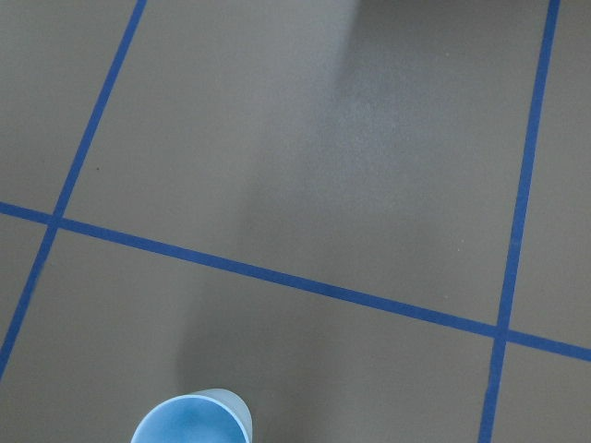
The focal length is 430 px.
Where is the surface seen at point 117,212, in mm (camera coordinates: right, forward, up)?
(-162, 388, 7)

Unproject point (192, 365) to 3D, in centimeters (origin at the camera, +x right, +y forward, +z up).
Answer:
(-8.7, 36.0, -12.3)

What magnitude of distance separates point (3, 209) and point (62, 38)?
179 mm

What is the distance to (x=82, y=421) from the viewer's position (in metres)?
0.353

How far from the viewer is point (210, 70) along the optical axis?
16.24 inches

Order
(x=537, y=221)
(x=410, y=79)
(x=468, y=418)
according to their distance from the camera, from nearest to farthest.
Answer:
(x=468, y=418)
(x=537, y=221)
(x=410, y=79)

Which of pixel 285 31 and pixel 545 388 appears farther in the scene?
pixel 285 31

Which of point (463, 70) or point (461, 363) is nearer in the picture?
point (461, 363)

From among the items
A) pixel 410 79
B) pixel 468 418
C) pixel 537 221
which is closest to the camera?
pixel 468 418

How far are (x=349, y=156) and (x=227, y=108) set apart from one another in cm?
12.4

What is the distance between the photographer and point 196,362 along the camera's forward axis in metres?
0.360

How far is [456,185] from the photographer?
0.382 metres

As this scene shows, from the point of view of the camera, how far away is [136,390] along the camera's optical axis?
14.06 inches

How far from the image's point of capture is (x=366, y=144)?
0.393m

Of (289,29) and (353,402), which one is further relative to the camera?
(289,29)

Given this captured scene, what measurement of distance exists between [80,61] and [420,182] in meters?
0.349

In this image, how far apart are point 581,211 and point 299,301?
0.853 ft

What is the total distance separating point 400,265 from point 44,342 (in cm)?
31.5

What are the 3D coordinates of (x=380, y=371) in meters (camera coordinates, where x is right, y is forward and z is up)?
(0.071, 0.354, -0.126)

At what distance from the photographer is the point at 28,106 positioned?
1.350 ft

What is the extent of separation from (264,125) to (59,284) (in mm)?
233

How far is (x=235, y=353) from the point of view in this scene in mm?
361

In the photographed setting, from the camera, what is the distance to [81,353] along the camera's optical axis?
365 millimetres
